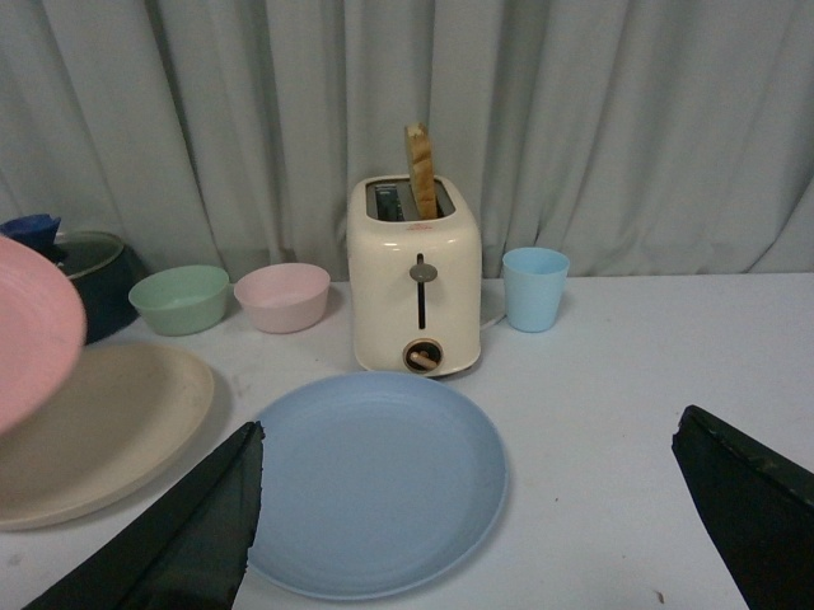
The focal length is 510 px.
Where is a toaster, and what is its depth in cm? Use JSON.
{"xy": [413, 267], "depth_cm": 44.5}
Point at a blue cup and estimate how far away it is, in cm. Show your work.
Pixel: (529, 291)
Edge pixels: (536, 247), (536, 331)
Apparent span = 331 - 247 = 84 px
Physical span ≈ 10.3 cm
Depth = focal length · physical span / apparent span = 510 · 10.3 / 84 = 62.5 cm
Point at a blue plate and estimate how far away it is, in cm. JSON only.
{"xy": [386, 473], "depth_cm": 41.8}
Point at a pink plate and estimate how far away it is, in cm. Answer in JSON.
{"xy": [41, 304], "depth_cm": 42.4}
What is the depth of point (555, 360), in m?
0.56
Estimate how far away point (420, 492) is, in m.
0.40
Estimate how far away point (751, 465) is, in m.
0.08
